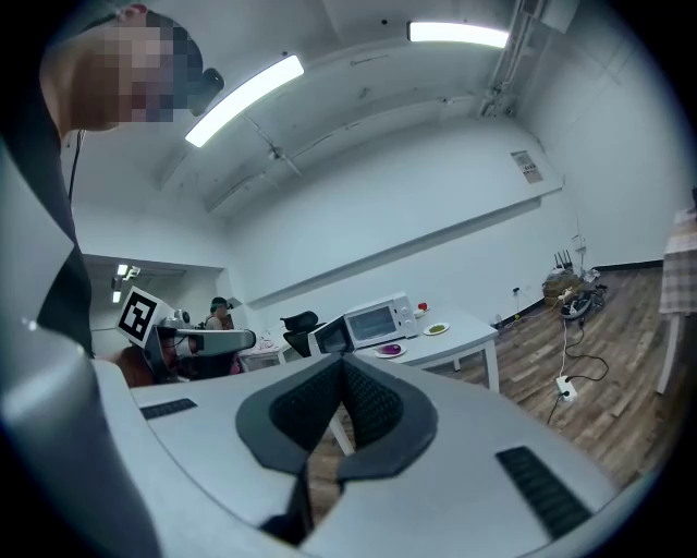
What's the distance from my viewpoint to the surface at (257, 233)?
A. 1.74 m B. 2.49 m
B

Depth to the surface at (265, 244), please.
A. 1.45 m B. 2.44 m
B

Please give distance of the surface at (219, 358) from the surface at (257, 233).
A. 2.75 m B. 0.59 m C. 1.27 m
A

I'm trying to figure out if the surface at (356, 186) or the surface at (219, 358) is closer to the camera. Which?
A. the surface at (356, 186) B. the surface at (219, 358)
B

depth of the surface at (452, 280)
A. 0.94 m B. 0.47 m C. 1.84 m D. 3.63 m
C

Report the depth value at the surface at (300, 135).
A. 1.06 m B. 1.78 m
B

